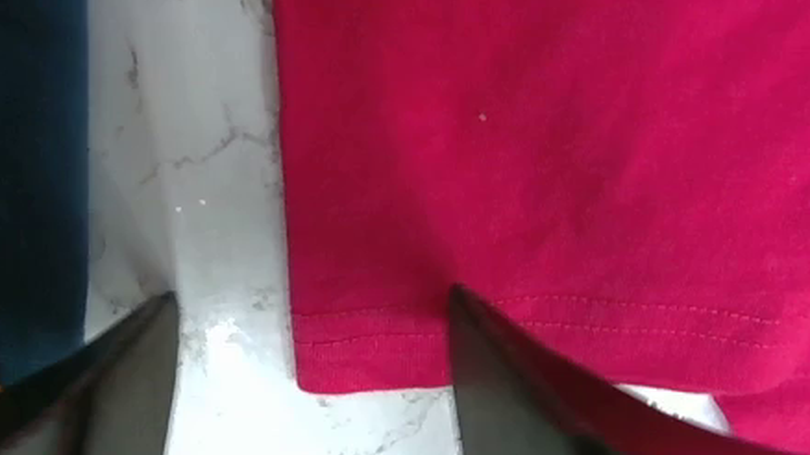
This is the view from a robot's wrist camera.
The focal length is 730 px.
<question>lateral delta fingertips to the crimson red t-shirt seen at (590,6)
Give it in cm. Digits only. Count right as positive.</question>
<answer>+4.7</answer>
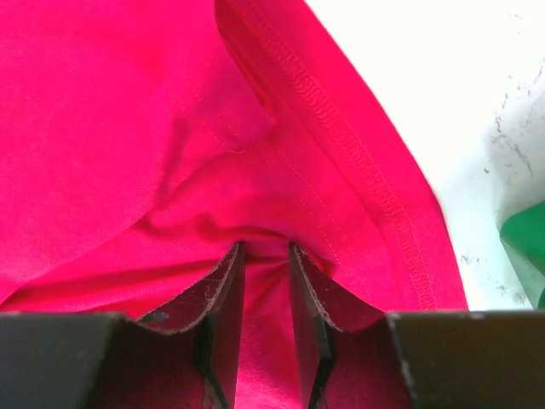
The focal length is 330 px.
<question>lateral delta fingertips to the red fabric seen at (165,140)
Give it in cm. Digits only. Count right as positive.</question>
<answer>-3.9</answer>
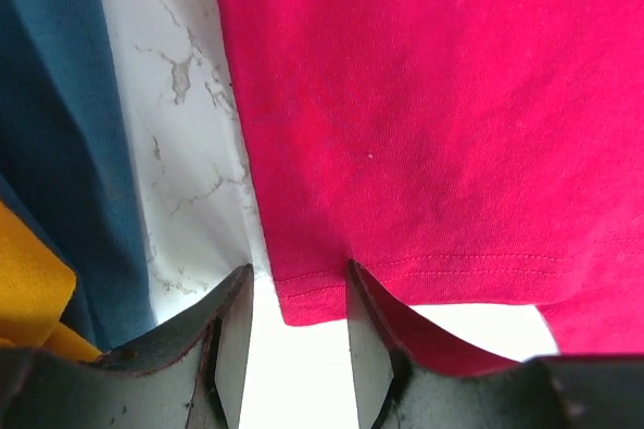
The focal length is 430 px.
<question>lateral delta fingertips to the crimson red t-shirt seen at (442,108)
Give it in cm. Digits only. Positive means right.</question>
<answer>+4.2</answer>
